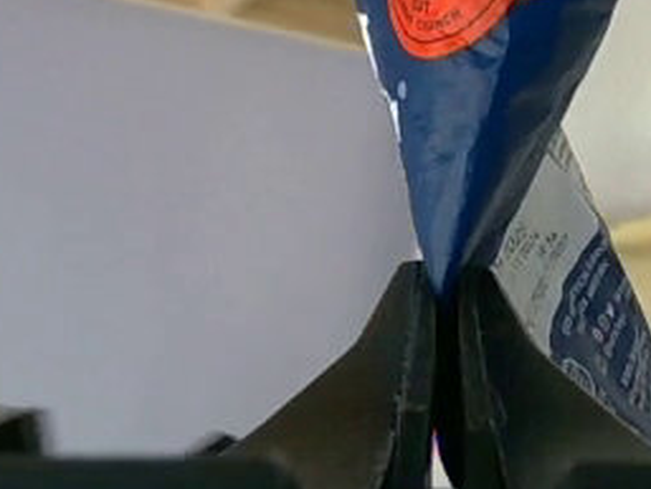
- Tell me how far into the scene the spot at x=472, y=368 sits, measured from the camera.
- 104 mm
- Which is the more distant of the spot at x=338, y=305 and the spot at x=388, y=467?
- the spot at x=338, y=305
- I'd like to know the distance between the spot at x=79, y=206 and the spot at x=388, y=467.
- 648 mm
